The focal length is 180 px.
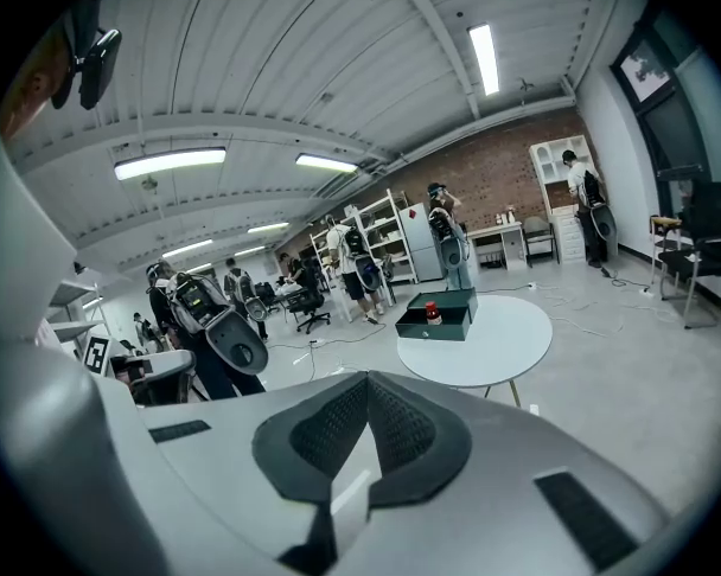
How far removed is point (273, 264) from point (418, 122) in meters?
5.501

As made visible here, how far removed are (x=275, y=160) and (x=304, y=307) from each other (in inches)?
102.63

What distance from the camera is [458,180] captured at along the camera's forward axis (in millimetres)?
2955

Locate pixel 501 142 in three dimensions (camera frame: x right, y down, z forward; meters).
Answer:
(2.524, -2.630, 2.148)

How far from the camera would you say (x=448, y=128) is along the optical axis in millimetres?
2630

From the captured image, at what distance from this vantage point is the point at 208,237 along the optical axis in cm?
416.6

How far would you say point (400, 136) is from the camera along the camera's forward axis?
2.840 meters

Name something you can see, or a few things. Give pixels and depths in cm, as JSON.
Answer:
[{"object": "bottle", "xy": [434, 314], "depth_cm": 56.4}]

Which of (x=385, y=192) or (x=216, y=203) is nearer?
(x=216, y=203)

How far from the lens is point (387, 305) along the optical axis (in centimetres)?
308.9

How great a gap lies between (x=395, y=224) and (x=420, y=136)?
204.2cm

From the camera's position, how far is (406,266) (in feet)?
14.038

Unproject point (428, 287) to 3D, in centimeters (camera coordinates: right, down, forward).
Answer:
(128.6, -0.7, 325.2)

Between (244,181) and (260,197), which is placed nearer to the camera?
(244,181)

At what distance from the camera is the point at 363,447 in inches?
37.17

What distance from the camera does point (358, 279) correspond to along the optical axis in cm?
234.3

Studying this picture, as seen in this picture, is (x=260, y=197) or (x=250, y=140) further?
(x=260, y=197)

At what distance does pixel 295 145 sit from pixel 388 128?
1622 millimetres
